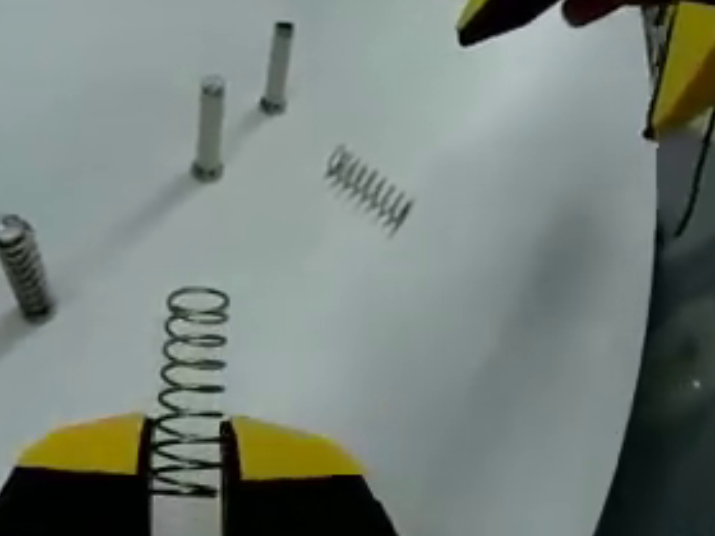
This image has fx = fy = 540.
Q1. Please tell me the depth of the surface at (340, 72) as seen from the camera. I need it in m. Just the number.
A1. 0.364

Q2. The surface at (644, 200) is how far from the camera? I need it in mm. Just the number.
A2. 367

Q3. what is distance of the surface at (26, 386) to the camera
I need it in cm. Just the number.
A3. 18.7

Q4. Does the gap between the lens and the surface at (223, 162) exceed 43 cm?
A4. No

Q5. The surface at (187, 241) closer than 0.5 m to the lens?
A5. Yes

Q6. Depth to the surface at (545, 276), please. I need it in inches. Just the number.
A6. 11.7

